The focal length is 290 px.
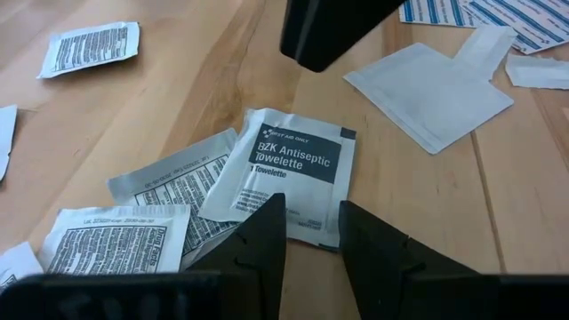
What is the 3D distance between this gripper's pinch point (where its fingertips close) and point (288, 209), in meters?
0.010

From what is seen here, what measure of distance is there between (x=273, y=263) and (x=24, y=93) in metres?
0.175

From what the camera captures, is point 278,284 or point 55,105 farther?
point 55,105

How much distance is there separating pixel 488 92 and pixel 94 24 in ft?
0.808

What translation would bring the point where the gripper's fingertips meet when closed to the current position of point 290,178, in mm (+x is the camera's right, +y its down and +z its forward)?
(-9, -13, 9)

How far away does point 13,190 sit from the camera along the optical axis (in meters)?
0.124

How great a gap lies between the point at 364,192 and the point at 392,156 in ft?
0.075

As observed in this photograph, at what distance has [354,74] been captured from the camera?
0.518 ft

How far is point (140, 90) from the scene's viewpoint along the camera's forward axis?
157mm

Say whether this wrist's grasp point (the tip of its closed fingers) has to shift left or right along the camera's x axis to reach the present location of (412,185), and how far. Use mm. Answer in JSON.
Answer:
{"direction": "right", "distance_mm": 42}

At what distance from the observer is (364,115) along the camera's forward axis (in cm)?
14.2

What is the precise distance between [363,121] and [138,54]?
0.140 meters

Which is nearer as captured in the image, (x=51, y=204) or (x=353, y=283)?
(x=353, y=283)

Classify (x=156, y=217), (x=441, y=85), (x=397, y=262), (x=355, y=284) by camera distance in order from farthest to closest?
(x=441, y=85), (x=156, y=217), (x=355, y=284), (x=397, y=262)

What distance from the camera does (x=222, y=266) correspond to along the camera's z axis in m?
0.060

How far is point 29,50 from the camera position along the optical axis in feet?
0.589

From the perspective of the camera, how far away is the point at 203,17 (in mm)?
195

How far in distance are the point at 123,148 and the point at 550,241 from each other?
180mm

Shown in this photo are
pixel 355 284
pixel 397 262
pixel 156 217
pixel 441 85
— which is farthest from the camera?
pixel 441 85

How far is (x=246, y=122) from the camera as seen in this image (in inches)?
5.47

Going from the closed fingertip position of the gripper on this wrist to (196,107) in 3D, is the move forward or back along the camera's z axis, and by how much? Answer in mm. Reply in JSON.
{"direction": "forward", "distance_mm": 39}

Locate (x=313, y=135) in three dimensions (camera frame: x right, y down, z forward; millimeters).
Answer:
(12, -12, 132)

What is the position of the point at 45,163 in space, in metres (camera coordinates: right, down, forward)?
(-0.111, 0.000, 0.132)

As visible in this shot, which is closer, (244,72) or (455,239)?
(455,239)

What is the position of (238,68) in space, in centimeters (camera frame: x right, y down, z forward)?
(-2.7, -5.3, 16.4)

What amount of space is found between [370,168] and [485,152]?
0.174 feet

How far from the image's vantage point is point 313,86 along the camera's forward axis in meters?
0.154
